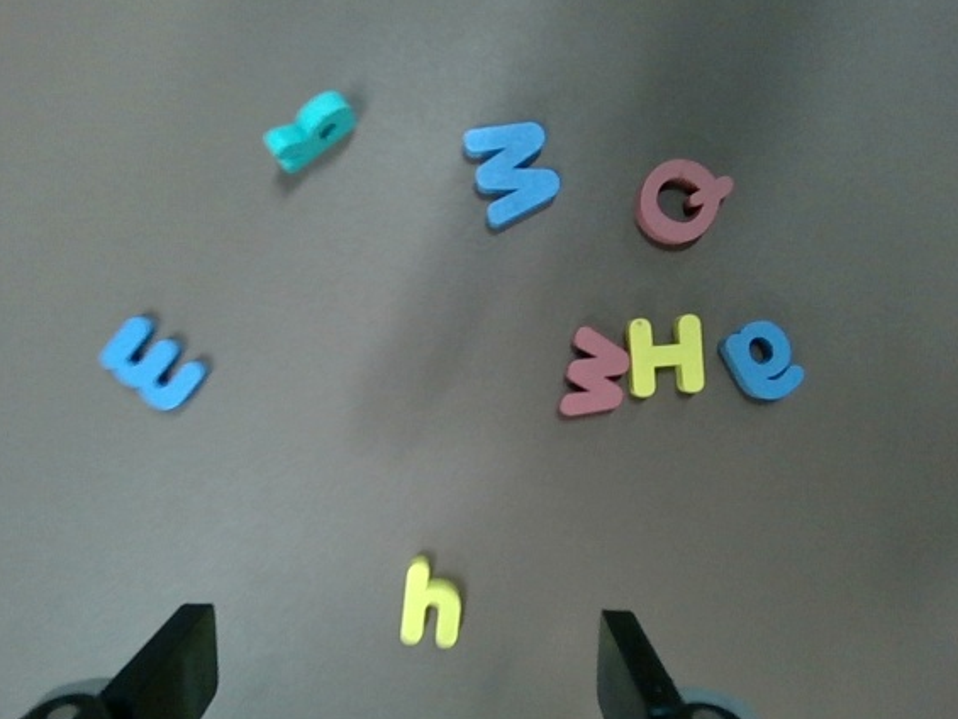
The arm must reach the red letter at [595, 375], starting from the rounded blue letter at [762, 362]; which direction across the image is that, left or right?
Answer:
left
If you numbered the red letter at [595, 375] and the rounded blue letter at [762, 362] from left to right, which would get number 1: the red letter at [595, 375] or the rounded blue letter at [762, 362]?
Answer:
the red letter
